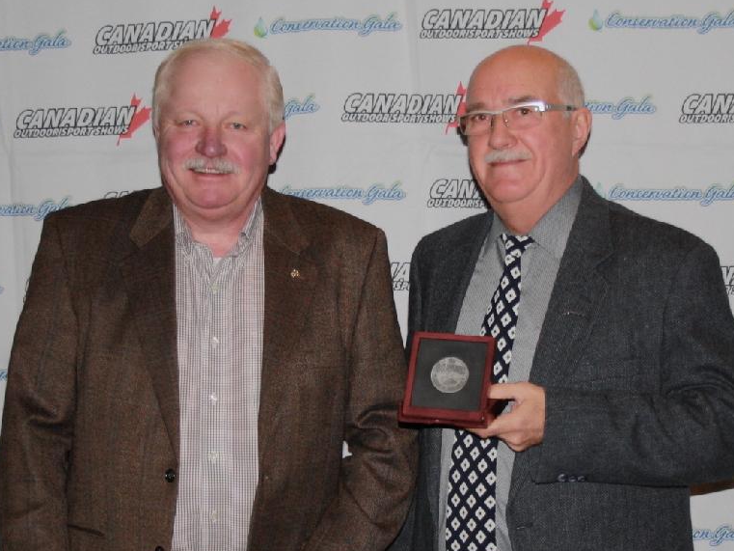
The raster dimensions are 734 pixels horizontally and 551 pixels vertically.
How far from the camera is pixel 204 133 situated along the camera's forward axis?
2.45 m

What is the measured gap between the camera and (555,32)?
333cm

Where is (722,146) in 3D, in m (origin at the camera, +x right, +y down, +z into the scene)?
(1.38, -0.50, 3.30)

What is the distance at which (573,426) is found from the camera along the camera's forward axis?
224cm

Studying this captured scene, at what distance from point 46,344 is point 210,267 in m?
0.48

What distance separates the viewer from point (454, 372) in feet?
7.04

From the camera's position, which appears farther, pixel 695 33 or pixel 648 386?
pixel 695 33

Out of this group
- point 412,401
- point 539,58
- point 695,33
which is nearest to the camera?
point 412,401

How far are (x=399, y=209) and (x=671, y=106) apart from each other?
3.69 feet

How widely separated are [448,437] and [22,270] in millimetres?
1968

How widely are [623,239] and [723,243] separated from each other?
101 cm

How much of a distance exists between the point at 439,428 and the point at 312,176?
127cm

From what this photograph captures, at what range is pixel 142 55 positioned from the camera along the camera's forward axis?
346 cm

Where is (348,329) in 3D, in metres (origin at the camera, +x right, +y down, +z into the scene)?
(-0.05, 0.16, 2.49)

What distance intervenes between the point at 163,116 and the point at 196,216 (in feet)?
1.00

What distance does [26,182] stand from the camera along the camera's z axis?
139 inches

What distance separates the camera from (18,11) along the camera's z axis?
11.5ft

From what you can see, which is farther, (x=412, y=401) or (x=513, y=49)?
(x=513, y=49)

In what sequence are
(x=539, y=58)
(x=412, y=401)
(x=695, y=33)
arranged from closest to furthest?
(x=412, y=401), (x=539, y=58), (x=695, y=33)

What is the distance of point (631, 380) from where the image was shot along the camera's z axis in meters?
2.39

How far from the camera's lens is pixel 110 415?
2.36 m

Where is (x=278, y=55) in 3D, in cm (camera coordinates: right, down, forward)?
(-35, -86, 340)
